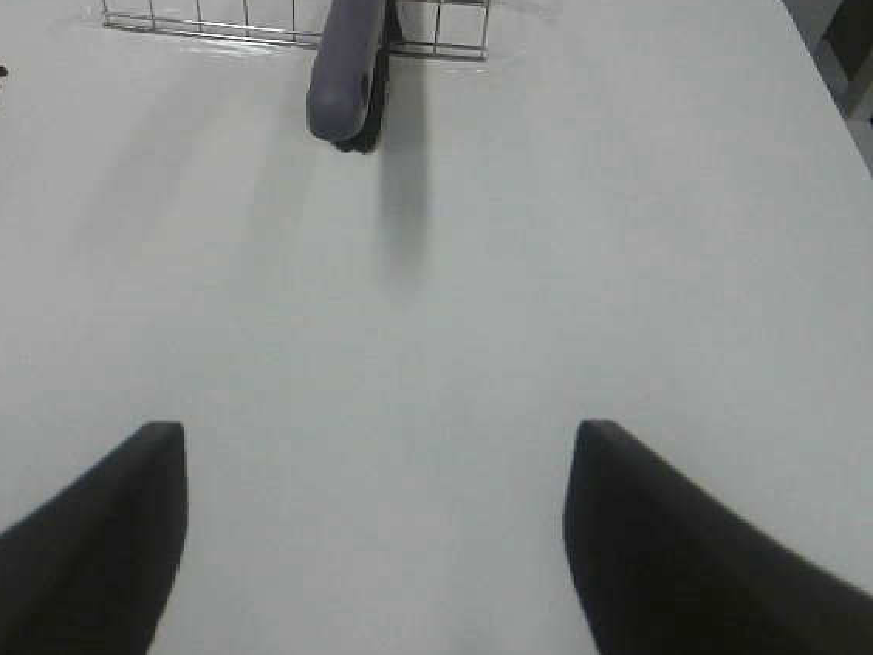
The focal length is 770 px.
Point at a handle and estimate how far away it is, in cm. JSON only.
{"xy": [338, 101], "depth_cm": 34.6}
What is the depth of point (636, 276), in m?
0.453
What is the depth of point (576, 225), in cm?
47.8
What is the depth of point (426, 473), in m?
0.367
